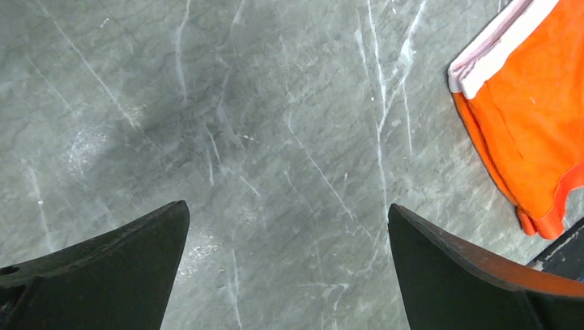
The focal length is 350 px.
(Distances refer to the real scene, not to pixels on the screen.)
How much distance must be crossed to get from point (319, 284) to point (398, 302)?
0.085 metres

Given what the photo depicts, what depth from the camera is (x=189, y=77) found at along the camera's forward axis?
0.222 m

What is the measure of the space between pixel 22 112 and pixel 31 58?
3.0cm

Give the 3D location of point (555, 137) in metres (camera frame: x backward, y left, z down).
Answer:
(-0.321, -0.249, -0.026)

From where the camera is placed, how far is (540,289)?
0.201 feet

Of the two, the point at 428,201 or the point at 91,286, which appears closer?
the point at 91,286

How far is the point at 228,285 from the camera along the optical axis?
0.831 ft

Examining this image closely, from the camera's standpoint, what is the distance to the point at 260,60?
0.235m

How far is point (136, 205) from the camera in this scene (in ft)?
0.734

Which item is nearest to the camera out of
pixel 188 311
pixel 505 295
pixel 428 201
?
pixel 505 295

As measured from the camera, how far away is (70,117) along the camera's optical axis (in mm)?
204

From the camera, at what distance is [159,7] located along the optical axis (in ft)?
0.690

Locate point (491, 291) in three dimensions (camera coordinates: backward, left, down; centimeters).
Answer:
(-6.8, -4.0, 2.5)

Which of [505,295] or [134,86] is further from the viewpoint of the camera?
[134,86]

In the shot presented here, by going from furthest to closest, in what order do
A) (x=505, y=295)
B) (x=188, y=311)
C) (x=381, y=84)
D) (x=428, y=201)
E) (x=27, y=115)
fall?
(x=428, y=201), (x=381, y=84), (x=188, y=311), (x=27, y=115), (x=505, y=295)

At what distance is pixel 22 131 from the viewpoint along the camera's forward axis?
0.649 ft

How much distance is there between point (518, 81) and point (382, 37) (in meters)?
0.131

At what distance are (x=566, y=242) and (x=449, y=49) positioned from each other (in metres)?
0.269

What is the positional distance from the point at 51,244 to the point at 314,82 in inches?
7.75

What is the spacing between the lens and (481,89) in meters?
0.282

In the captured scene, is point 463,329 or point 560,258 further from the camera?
point 560,258

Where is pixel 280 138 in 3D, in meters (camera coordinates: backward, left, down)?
(-0.249, 0.008, -0.019)

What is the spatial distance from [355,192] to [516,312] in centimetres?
21.7
